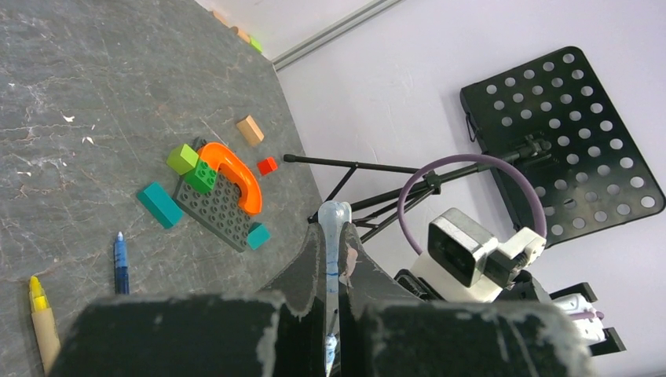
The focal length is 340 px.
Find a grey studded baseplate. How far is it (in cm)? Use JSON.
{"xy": [211, 207], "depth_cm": 45.1}
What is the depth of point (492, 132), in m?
0.767
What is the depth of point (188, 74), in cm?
54.0
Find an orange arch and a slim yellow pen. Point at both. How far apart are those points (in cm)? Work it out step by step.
Orange arch: at (218, 156), depth ≈ 48.0 cm
Slim yellow pen: at (42, 313), depth ≈ 23.9 cm
Offset across the image ≈ 14.1 cm
Depth offset = 48.0 - 23.9 = 24.1 cm
Distance = √(offset across the image² + depth offset²) = √(14.1² + 24.1²) = 27.9 cm
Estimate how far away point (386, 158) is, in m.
0.872
